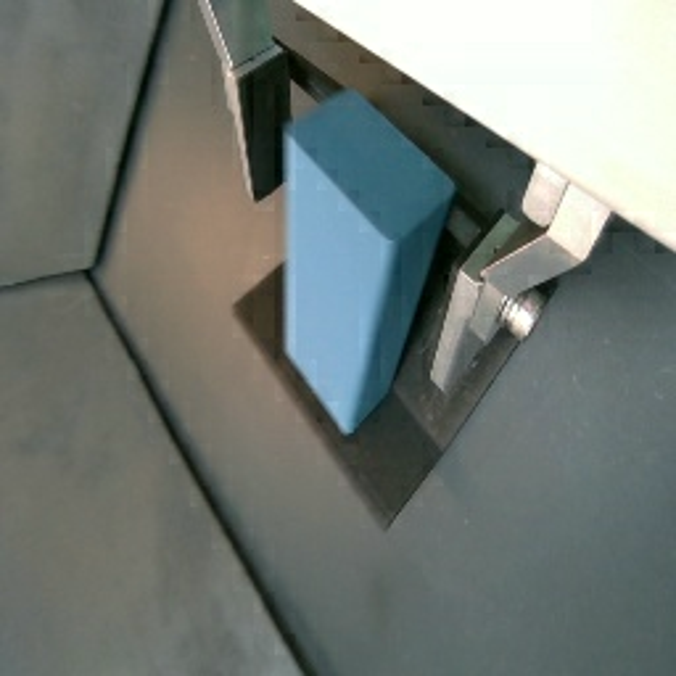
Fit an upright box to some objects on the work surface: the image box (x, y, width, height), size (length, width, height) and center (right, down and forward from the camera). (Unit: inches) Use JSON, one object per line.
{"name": "blue rectangular block", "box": [285, 92, 169, 341], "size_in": [3.7, 1.9, 3.6], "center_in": [0.4, -0.7, 6.9]}

